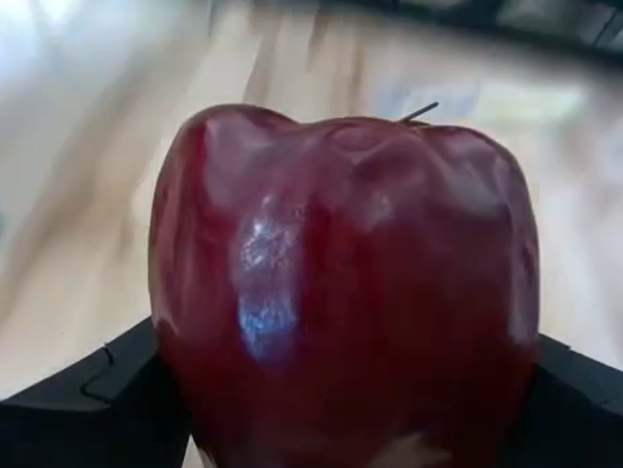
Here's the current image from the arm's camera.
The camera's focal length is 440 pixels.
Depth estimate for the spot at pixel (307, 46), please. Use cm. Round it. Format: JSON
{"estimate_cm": 39}
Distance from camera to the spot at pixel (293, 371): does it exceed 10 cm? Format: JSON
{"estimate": false}
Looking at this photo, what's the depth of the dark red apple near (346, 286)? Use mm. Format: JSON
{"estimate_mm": 50}
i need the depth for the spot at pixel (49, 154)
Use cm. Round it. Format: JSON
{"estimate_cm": 26}
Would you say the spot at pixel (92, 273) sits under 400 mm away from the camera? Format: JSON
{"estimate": true}
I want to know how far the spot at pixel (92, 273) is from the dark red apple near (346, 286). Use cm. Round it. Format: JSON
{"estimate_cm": 21}
